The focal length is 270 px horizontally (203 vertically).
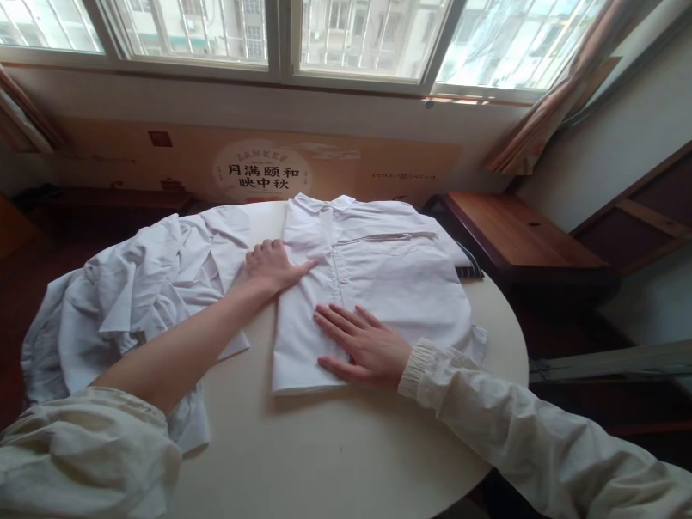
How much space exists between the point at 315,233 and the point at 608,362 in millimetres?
1025

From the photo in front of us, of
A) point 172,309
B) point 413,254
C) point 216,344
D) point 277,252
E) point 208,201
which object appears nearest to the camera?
point 216,344

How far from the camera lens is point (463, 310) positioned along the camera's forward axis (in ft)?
1.669

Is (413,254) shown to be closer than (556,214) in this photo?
Yes

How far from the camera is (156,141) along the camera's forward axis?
124.1 cm

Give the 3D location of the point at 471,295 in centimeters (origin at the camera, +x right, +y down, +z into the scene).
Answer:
(24.8, 9.2, 57.7)

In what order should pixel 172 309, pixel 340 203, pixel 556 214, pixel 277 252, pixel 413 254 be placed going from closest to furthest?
pixel 172 309
pixel 277 252
pixel 413 254
pixel 340 203
pixel 556 214

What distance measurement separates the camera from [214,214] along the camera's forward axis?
66.9cm

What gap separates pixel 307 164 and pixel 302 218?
37.12 inches

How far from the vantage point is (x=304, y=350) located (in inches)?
16.86

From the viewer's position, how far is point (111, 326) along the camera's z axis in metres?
0.376

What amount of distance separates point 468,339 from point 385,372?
6.63 inches

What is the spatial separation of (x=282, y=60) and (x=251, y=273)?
1.246m

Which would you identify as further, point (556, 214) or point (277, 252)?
point (556, 214)

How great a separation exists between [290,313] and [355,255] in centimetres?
21.8

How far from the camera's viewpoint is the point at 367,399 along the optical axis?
0.380 meters

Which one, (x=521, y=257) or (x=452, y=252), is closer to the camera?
(x=452, y=252)

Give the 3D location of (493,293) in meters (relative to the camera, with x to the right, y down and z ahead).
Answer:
(0.293, 0.088, 0.587)

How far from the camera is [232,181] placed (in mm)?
1472

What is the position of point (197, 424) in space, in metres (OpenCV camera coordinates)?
(-0.175, 0.254, 0.328)

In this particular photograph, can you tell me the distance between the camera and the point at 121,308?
1.299ft

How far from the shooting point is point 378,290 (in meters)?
0.532

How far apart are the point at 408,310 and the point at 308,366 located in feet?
0.682
